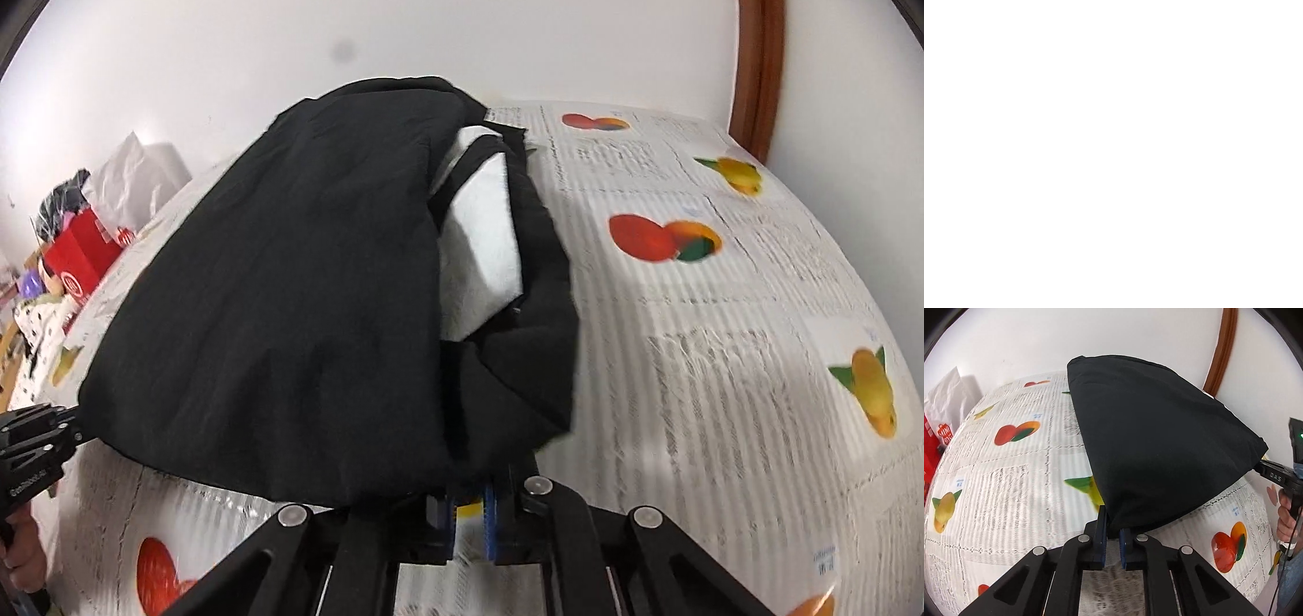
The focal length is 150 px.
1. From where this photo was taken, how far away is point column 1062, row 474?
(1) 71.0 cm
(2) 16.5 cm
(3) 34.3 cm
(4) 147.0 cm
2
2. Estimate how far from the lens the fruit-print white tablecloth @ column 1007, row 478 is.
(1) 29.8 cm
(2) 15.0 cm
2
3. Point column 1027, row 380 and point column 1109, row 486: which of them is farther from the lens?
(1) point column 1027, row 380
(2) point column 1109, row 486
1
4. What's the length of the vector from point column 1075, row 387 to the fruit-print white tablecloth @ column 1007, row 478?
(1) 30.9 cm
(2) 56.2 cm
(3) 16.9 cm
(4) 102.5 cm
3
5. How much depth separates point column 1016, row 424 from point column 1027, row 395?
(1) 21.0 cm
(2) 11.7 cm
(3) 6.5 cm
3
